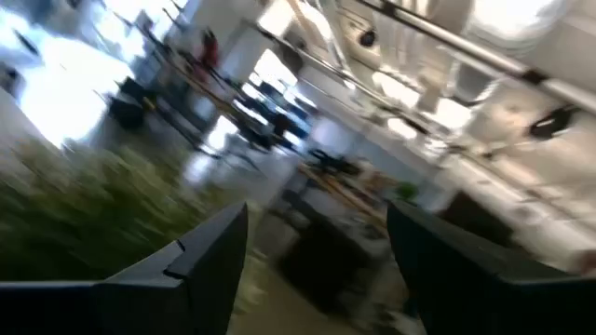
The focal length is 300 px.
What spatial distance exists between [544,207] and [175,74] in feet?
15.613

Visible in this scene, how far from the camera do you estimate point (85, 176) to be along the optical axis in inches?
5.79

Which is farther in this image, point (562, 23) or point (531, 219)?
point (531, 219)

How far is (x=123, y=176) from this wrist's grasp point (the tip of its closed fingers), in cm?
10.6

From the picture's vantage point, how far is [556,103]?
2.562 meters

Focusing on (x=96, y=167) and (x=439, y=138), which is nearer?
(x=96, y=167)

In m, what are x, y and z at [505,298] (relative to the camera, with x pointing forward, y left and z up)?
(0.055, -0.038, -0.024)

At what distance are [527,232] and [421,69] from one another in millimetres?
2368

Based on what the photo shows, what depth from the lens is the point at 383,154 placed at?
4.740m

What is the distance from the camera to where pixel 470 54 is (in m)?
2.482

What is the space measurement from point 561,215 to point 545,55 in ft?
7.471

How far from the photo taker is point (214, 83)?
4.054 metres

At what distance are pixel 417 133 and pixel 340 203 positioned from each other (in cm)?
222.6

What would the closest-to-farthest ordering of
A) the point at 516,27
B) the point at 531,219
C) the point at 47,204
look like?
the point at 47,204 → the point at 516,27 → the point at 531,219

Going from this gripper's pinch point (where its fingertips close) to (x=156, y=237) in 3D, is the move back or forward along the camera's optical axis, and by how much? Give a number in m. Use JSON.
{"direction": "forward", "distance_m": 0.028}

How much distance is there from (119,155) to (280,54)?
15.364 ft

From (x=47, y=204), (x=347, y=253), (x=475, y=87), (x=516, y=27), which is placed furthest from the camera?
(x=475, y=87)

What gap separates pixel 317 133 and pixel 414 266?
465.6 cm

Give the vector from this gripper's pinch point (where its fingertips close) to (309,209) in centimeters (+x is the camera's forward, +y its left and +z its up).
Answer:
(285.3, -11.1, -38.6)

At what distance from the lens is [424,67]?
3441 mm

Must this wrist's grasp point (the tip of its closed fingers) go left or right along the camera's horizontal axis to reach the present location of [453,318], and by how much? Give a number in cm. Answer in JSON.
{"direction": "right", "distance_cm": 2.6}

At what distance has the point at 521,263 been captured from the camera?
63 millimetres

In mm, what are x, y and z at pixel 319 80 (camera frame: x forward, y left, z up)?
(4690, -350, 1352)

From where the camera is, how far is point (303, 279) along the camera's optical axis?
2.608 metres

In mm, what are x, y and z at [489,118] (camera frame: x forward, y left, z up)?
(3328, -2120, 547)

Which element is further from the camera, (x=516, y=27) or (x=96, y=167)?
(x=516, y=27)

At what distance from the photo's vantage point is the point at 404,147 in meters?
4.624
